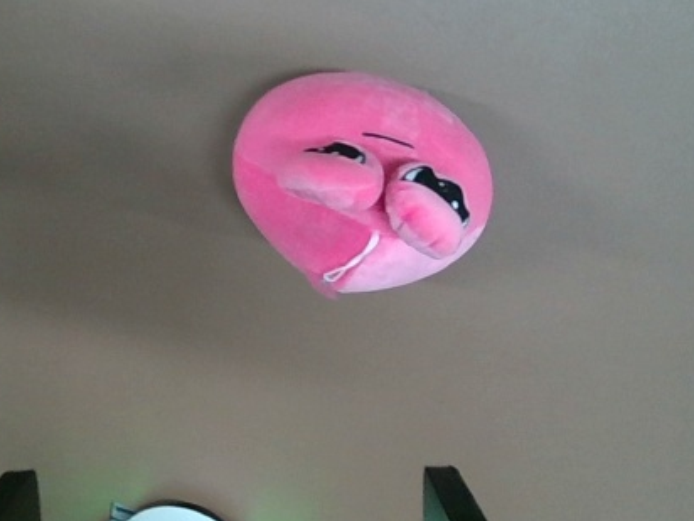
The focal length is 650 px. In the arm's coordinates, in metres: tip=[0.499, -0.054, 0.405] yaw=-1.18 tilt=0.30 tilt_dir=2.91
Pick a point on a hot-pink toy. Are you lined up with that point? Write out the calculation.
Hot-pink toy: pixel (363, 179)
Spot straight below the gripper: (322, 211)
Gap right in the image ~ 0.022 m
Gap up in the image ~ 0.019 m
Image right, in the arm's axes = (cos(yaw), sin(yaw)) = (cos(-1.18), sin(-1.18)) = (0.381, -0.925)
Image up, in the arm's axes = (-sin(yaw), cos(yaw)) = (0.925, 0.381)
Move = gap right * image right + gap up * image up = 0.022 * (0.381, -0.925) + 0.019 * (0.925, 0.381) = (0.026, -0.013) m
Goal = tip + move = (0.499, -0.054) + (0.026, -0.013) = (0.525, -0.067) m
Distance to move = sqrt(0.026**2 + (-0.013)**2) = 0.029 m
Lined up (within 0.02 m)? 0.029 >= 0.02, so no
